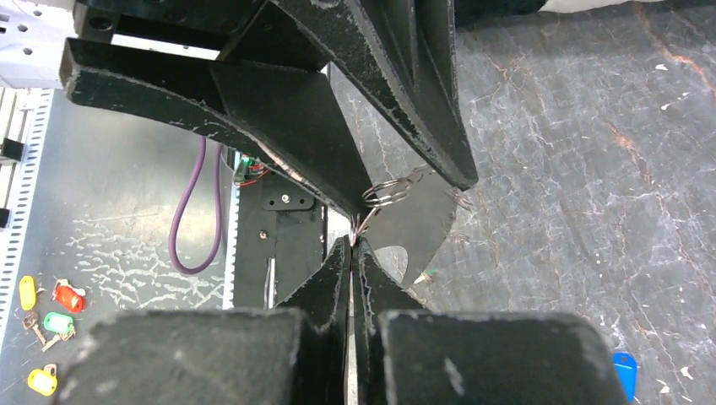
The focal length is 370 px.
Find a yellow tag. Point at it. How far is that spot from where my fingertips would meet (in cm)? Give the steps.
Where the fingertips would meet: pixel (352, 244), depth ~ 15.0 cm
Yellow tag: pixel (28, 297), depth ~ 50.5 cm
Forward = object depth - fingertip depth = 50.5 - 15.0 = 35.5 cm
Right of the fingertips ~ -45.6 cm
Down from the fingertips ~ 11.4 cm
Straight-line distance = sqrt(forward**2 + right**2 + down**2) = sqrt(35.5**2 + (-45.6)**2 + 11.4**2) = 58.9 cm
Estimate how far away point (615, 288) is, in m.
0.362
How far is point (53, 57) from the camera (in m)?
0.291
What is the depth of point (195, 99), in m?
0.121
